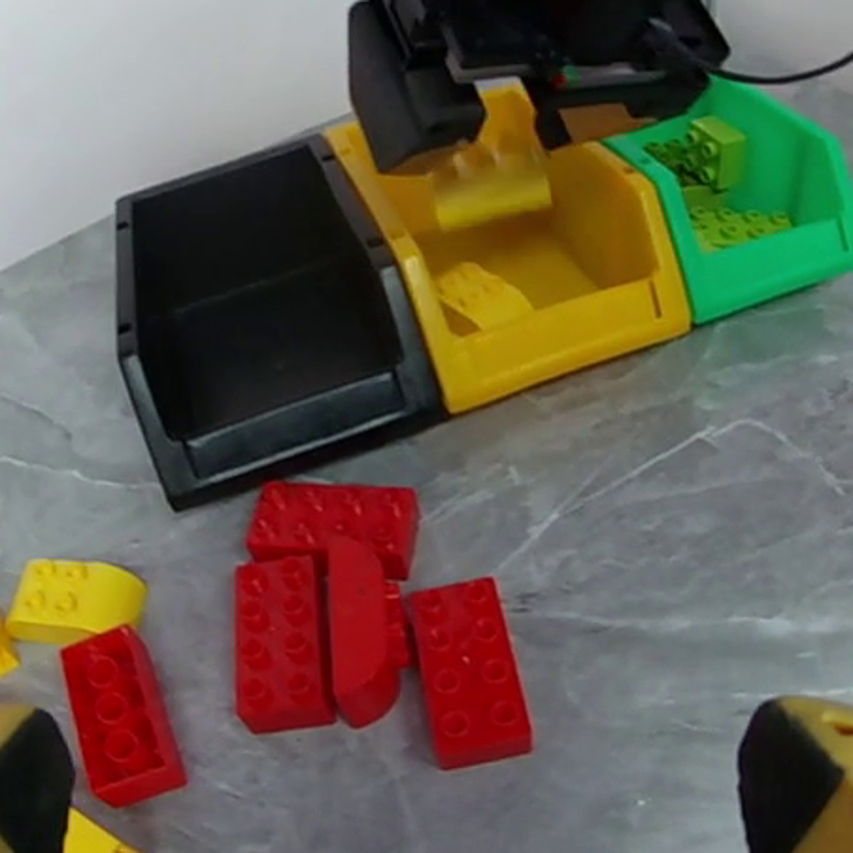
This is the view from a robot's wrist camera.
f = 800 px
Given the location of the green bin seen at (795,161), the move that brings the black bin seen at (270,350) there in camera terms is 0.281 meters right, 0.102 meters up and 0.031 meters back.
In this photo, the way the yellow bin seen at (536,261) must go, left or right, to reach the green bin seen at (795,161) is right.
